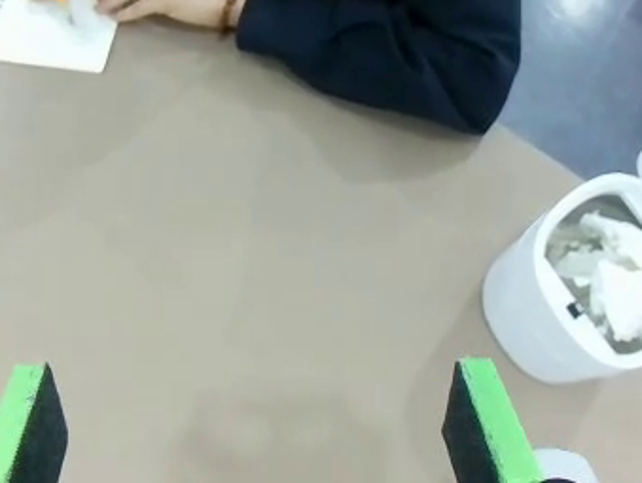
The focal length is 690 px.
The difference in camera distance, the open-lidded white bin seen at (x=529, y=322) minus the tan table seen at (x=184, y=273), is -84 mm.
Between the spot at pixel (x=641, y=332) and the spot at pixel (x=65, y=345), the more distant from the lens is the spot at pixel (x=65, y=345).
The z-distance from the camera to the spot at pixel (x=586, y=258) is 475 mm.
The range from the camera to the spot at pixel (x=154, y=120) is 611 mm.
